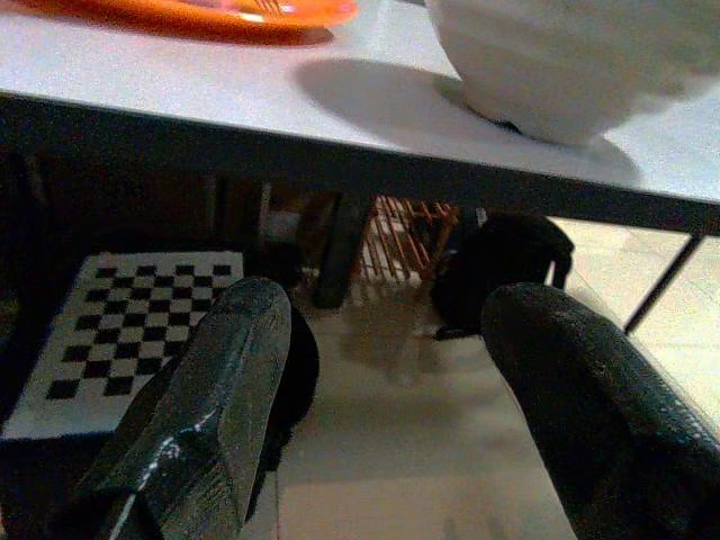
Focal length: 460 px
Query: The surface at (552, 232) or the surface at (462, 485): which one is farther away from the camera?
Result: That's the surface at (552, 232).
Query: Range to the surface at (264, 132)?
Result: 16.4cm or so.
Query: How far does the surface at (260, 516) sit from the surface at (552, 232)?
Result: That's roughly 80.7cm.
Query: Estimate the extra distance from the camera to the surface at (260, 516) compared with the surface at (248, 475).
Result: The surface at (260, 516) is 64.6cm farther back.
